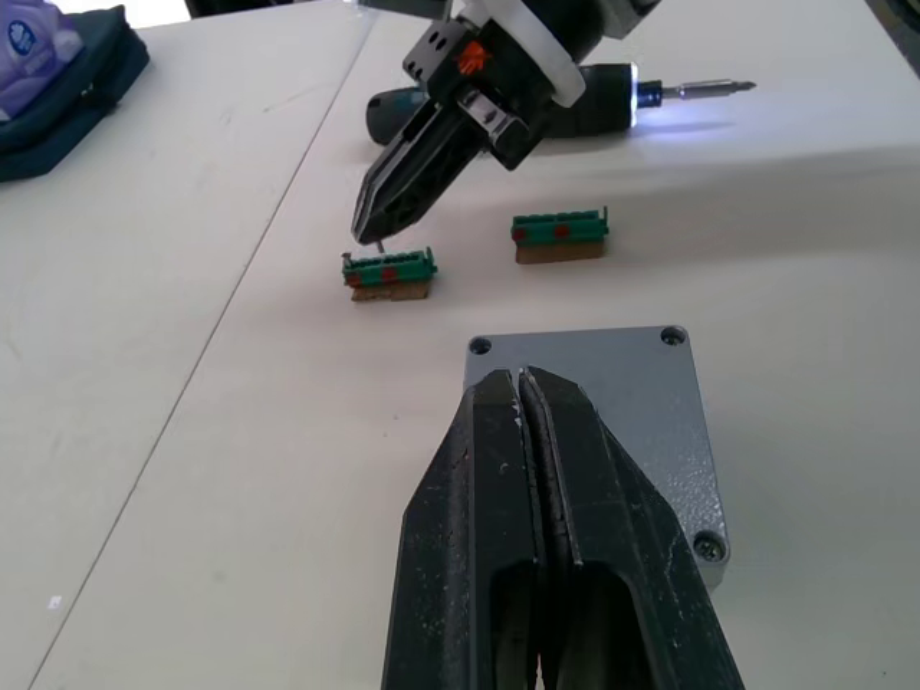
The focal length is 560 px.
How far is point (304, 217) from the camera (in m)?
0.365
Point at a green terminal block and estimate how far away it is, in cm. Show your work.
Position in the image: (391, 276)
Edge pixels: (344, 278), (436, 272)
Size in pixels = sqrt((436 - 344)^2 + (278 - 272)^2) = 92 px
Physical size ≈ 4.8 cm
Depth = focal length * physical size / size in pixels = 560 * 4.8 / 92 = 29.2 cm
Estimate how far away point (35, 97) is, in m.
0.457
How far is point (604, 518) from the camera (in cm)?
6.1
